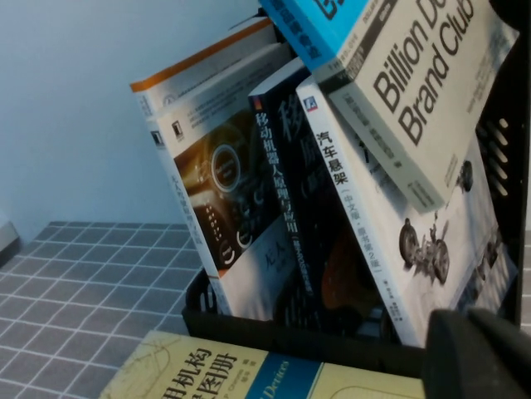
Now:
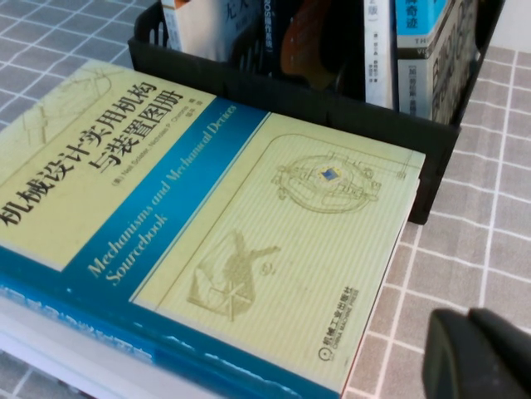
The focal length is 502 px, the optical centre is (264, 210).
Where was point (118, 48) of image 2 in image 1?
[174, 296]
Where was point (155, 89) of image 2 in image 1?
[210, 354]
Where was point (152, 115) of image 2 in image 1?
[210, 387]
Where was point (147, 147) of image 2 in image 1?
out of view
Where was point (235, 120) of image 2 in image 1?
[289, 378]
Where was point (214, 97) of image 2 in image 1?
[266, 354]
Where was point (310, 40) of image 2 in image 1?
[348, 271]
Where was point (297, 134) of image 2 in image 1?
[353, 385]
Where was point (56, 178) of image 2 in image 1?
out of view
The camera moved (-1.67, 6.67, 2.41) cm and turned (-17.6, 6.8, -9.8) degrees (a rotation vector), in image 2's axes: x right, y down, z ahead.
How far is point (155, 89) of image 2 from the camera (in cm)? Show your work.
Match in image 1: (210, 354)
Lens distortion: small
Without the rotation = (210, 354) rotated by (17.6, -6.8, 9.8) degrees = (141, 182)
Disparity in y = 182 - 89 = 93 px
Pixels from centre = 182 - 210 = -28 px
Depth = (focal length * move down - pixels from centre * move ahead) / disparity = (502 * 6.67 - (-28) * 2.41) / 93 = (3348.34 - (-67.48)) / 93 = 3415.82 / 93 = 36.7 cm
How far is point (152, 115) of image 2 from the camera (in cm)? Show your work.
Match in image 1: (210, 387)
Lens distortion: small
Without the rotation = (210, 387) rotated by (17.6, -6.8, 9.8) degrees = (137, 212)
Disparity in y = 212 - 115 = 97 px
Pixels from centre = 212 - 210 = 2 px
Depth = (focal length * move down - pixels from centre * move ahead) / disparity = (502 * 6.67 - 2 * 2.41) / 97 = (3348.34 - 4.82) / 97 = 3343.52 / 97 = 34.5 cm
